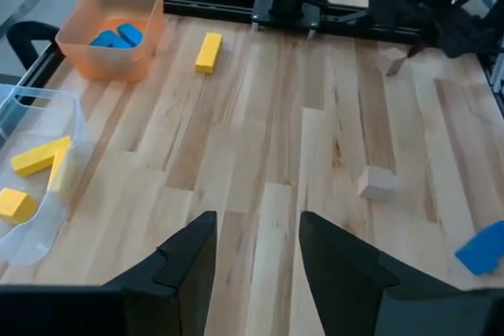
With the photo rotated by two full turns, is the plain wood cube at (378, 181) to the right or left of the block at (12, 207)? right
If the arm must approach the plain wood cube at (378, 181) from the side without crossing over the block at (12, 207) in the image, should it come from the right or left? right
